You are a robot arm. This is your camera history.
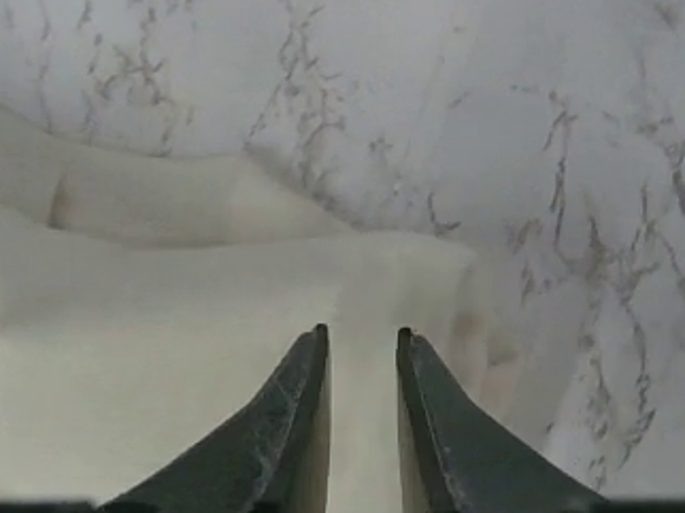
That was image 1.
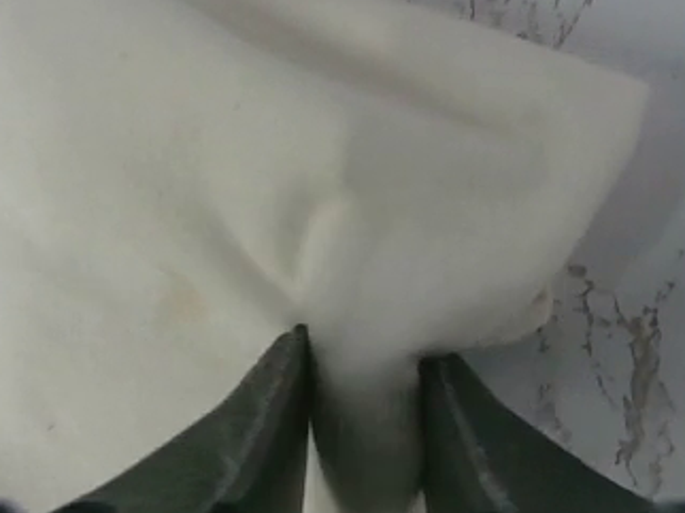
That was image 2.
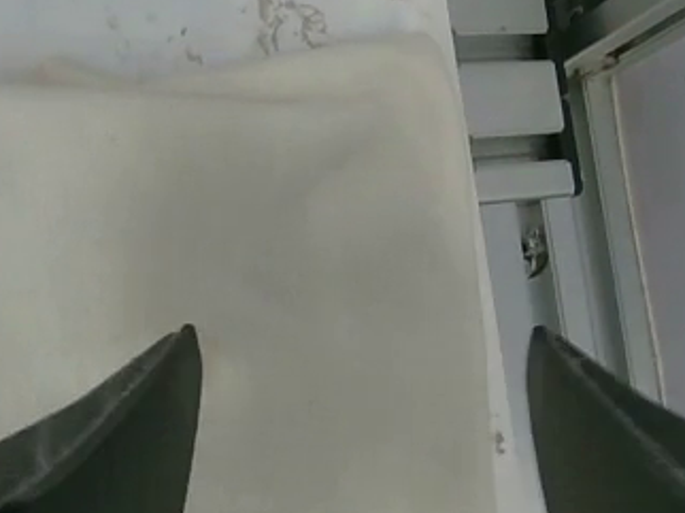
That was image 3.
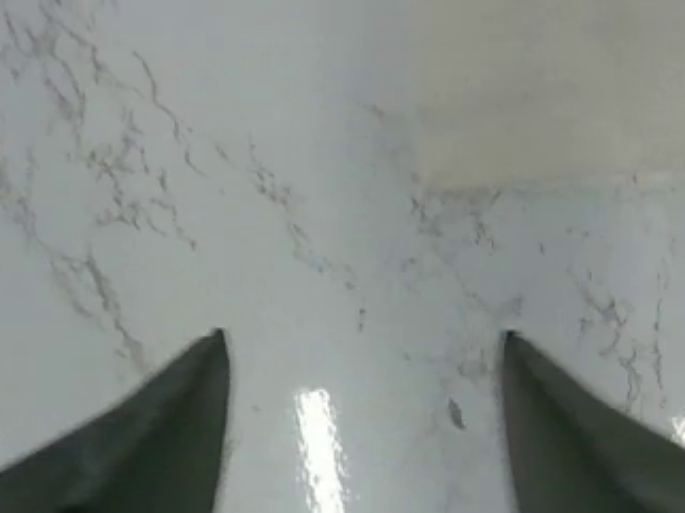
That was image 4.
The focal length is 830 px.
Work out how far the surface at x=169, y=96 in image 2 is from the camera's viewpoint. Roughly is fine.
15 centimetres

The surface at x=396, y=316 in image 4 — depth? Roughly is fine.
35 centimetres

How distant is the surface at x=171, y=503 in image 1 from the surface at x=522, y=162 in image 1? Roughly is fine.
15 centimetres

